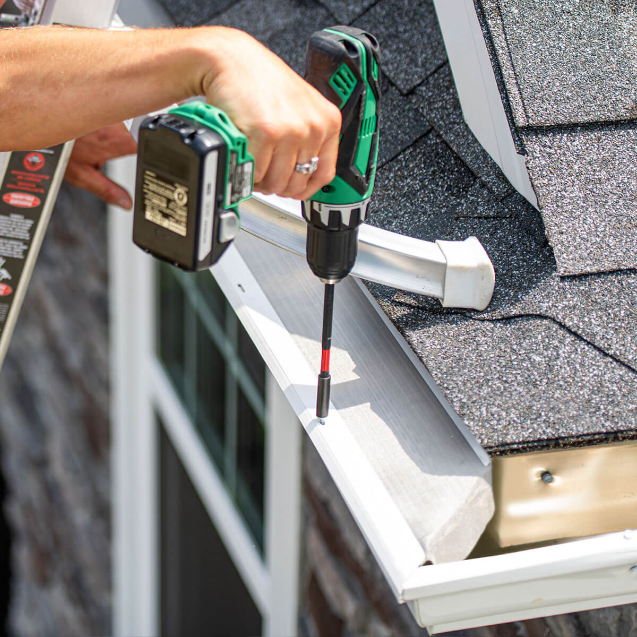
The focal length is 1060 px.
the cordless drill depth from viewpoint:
811 mm
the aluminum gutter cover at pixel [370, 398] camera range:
875 mm
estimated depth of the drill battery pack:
724 mm
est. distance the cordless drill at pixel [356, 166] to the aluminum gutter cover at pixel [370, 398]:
194 mm
